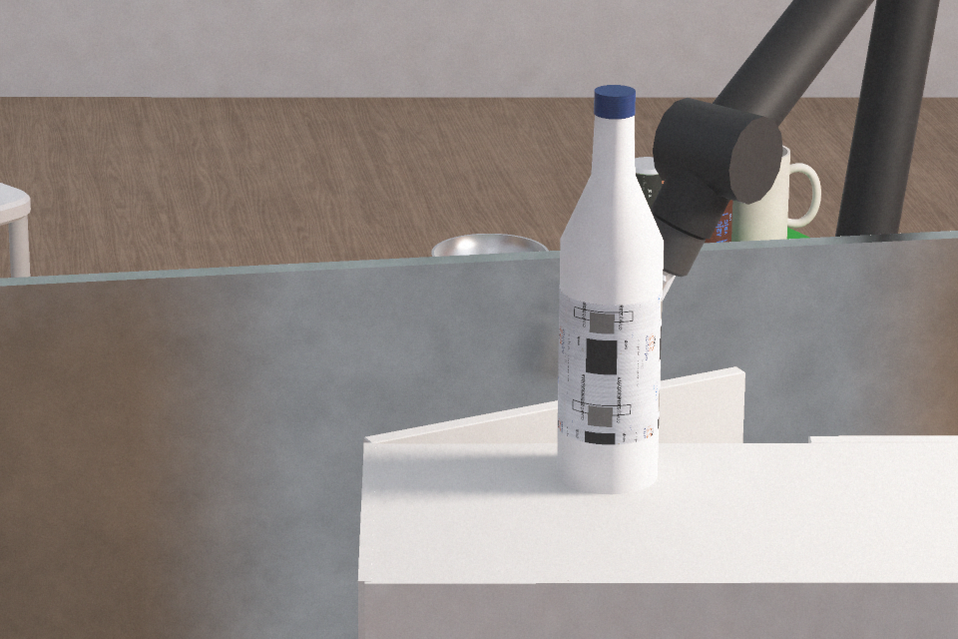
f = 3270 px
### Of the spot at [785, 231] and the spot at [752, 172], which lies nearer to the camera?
the spot at [752, 172]

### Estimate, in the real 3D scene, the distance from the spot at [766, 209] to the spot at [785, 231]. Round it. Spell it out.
five centimetres

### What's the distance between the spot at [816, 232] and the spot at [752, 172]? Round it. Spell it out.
three hundred twenty-four centimetres

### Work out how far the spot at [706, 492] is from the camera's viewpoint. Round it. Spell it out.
two hundred forty-four centimetres

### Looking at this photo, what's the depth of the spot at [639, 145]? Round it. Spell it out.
six hundred forty-eight centimetres

